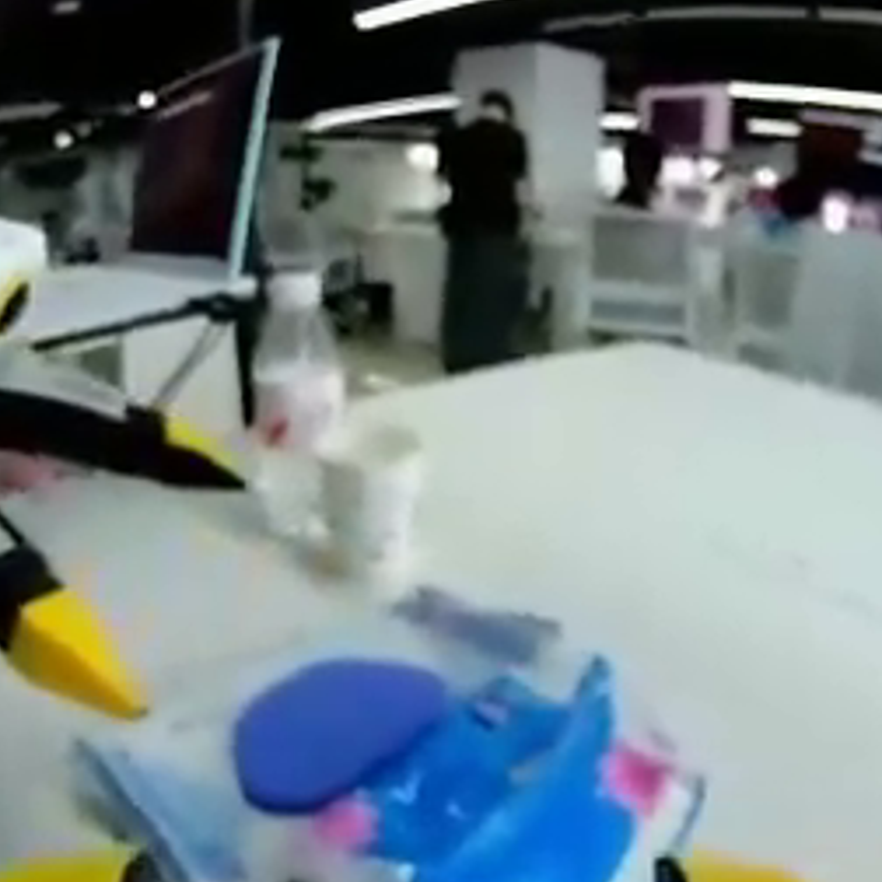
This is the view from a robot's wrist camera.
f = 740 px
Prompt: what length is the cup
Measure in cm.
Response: 10.1 centimeters.

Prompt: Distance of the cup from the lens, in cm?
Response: 42.5 centimeters.

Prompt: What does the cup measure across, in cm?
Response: 5.6 centimeters.

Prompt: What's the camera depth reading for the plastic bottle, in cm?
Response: 47.5 centimeters.

